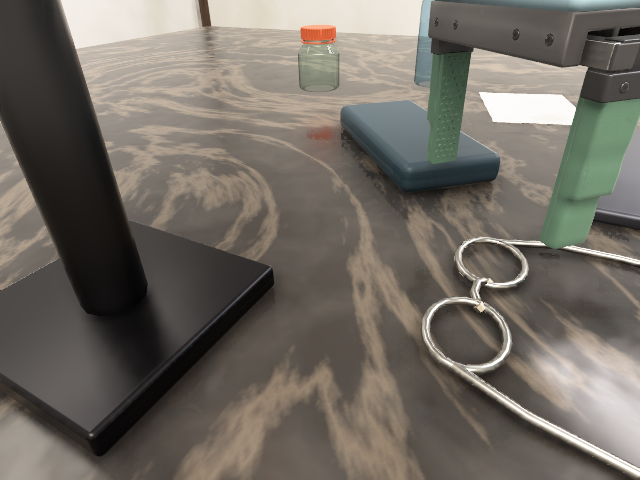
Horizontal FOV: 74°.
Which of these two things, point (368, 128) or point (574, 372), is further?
point (368, 128)

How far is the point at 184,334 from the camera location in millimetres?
213

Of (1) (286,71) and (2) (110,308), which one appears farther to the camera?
(1) (286,71)

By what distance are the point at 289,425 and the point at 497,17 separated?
211 millimetres

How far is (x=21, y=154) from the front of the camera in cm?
17.8

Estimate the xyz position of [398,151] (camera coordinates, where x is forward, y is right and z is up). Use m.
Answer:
(0.383, 0.071, 0.080)

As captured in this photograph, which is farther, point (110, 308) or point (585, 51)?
point (110, 308)

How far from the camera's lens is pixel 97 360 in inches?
7.87

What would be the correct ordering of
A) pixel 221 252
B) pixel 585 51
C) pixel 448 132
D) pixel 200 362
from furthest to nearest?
1. pixel 448 132
2. pixel 221 252
3. pixel 200 362
4. pixel 585 51

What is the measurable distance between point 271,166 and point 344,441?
30.3 cm

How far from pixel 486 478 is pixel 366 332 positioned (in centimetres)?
8.9

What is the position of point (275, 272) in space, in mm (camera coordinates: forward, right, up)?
(281, -29, -22)

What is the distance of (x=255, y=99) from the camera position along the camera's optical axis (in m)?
0.651

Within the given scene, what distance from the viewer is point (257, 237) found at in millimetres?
318

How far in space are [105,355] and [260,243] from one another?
0.134m

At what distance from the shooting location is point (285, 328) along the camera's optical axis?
9.35 inches

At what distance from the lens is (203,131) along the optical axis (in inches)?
20.79

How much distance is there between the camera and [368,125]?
1.466 feet

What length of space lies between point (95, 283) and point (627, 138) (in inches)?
10.04

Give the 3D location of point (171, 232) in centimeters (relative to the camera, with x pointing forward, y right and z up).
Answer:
(32.7, -11.4, 0.6)

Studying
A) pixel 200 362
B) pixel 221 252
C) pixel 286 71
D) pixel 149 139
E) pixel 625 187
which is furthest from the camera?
pixel 286 71

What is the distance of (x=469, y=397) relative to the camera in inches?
7.77

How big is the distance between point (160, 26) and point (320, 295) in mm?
2405
